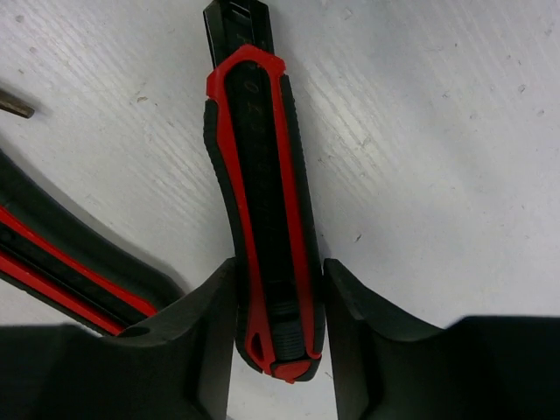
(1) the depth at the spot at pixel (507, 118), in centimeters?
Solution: approximately 13.2 cm
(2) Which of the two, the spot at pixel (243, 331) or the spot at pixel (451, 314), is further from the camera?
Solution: the spot at pixel (451, 314)
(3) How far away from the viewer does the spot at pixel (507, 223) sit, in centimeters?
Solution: approximately 15.0 cm
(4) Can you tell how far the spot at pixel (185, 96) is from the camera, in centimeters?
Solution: approximately 12.1 cm
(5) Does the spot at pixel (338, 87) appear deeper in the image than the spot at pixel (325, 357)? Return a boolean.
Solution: false
